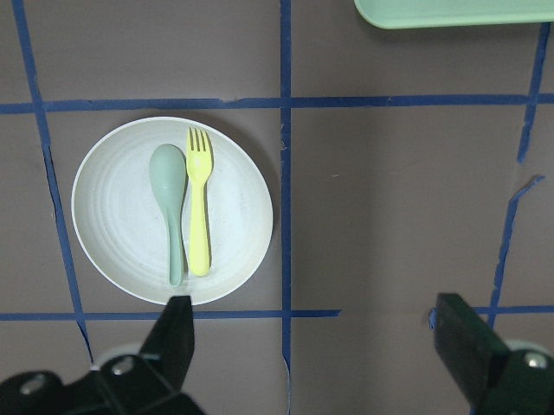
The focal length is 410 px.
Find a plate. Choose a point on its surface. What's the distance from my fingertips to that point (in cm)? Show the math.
Where the fingertips would meet: at (313, 304), depth ≈ 15.9 cm
Plate: at (118, 220), depth ≈ 42.5 cm
Forward = object depth - fingertip depth = 42.5 - 15.9 = 26.6 cm
Right of the fingertips ≈ -18.5 cm
Down from the fingertips ≈ -2.4 cm
Distance = sqrt(forward^2 + right^2 + down^2) = sqrt(26.6^2 + (-18.5)^2 + (-2.4)^2) = 32.5 cm
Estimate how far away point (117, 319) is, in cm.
47.0
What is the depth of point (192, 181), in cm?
40.4
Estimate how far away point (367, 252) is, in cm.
44.3
